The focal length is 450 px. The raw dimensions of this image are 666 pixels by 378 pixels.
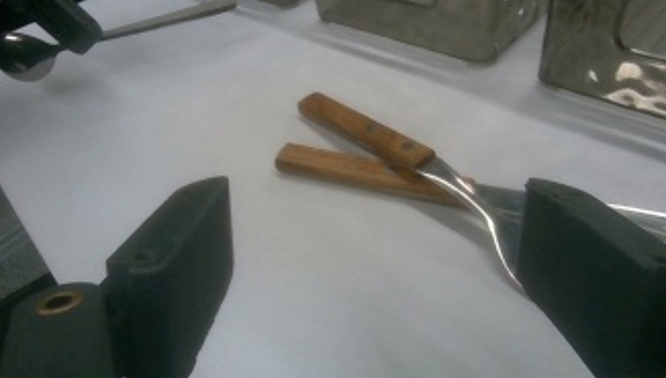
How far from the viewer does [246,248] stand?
0.202 meters

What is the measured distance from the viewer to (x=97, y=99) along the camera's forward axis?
1.071 feet

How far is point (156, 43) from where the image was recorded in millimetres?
373

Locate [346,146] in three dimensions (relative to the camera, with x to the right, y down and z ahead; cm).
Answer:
(0.7, -2.3, 23.7)

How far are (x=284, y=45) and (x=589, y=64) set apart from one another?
0.204 m

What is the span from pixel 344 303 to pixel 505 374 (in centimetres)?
6.1

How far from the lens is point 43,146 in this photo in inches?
11.61

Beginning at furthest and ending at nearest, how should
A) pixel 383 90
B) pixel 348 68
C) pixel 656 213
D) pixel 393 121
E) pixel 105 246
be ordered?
pixel 348 68 → pixel 383 90 → pixel 393 121 → pixel 105 246 → pixel 656 213

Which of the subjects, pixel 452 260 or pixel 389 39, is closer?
pixel 452 260

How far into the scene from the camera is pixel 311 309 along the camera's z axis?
17.5 cm

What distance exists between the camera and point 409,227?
0.193 m

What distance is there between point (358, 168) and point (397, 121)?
0.162 ft

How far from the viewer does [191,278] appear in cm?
7.5

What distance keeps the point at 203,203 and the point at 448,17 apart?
0.217 meters

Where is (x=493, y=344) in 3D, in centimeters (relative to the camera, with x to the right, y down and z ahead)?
(5.5, 5.3, 15.3)

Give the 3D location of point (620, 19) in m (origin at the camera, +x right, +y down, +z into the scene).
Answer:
(0.124, -0.073, 0.187)

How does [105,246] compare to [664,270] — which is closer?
[664,270]

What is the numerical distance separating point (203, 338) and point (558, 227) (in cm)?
7.1

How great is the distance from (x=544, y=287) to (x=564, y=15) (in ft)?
0.536

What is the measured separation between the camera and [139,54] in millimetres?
366

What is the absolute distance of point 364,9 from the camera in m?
0.298

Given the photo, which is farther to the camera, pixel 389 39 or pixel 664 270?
pixel 389 39

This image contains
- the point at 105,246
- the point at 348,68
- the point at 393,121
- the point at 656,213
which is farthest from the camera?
the point at 348,68
